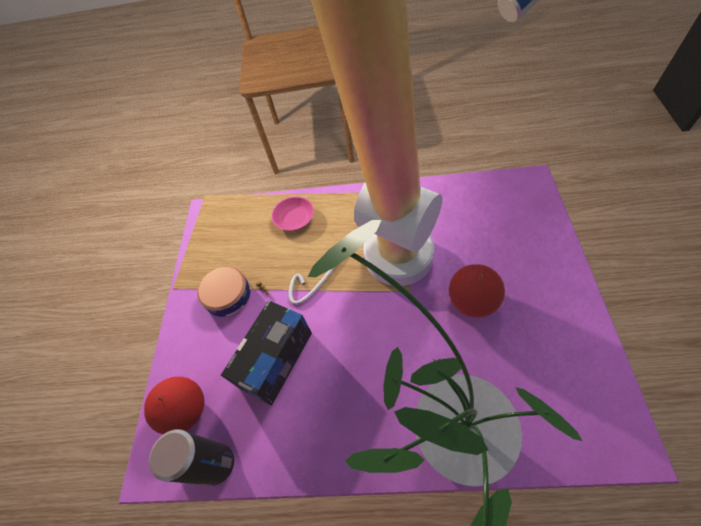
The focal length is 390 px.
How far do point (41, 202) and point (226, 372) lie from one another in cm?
211.3

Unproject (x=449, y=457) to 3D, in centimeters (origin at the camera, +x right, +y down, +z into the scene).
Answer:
(11.0, 21.5, 43.1)

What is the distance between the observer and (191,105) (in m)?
2.321

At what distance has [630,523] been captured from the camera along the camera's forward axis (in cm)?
107.9

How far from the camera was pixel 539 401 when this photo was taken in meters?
0.380

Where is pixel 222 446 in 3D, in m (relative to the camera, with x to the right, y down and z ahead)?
(-0.174, 0.249, 0.528)

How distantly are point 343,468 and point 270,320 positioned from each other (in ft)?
0.749

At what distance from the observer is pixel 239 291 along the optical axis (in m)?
0.656

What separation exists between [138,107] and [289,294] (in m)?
2.298

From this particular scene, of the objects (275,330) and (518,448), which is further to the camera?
(275,330)

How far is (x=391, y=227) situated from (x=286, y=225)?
0.276 m

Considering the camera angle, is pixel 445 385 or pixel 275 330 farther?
pixel 275 330

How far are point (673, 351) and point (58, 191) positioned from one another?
2806 millimetres

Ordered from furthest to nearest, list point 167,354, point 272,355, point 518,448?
point 167,354 → point 272,355 → point 518,448

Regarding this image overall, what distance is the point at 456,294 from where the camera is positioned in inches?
23.08

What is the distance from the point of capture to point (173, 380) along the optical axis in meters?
0.556

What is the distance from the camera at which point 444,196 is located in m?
0.760

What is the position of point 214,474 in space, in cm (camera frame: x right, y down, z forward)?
(-17.4, 27.0, 49.7)

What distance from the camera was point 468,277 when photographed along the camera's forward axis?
58.0 centimetres

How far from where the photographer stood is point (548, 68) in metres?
2.137

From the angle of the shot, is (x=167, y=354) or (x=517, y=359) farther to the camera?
(x=167, y=354)

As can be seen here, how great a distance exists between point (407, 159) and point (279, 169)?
1.620 m

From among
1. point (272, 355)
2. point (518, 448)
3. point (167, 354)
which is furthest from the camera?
point (167, 354)
